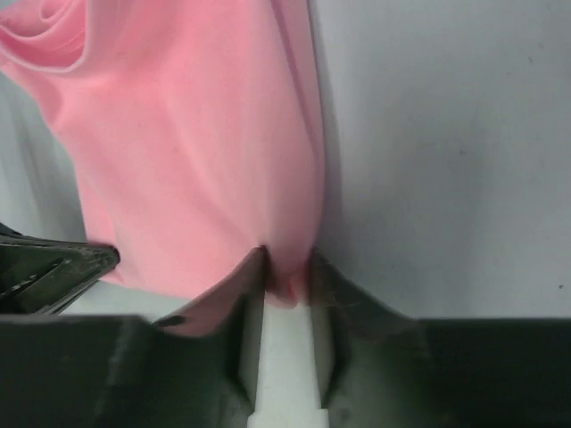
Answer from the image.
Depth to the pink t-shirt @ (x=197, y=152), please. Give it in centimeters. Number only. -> 16.8
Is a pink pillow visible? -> no
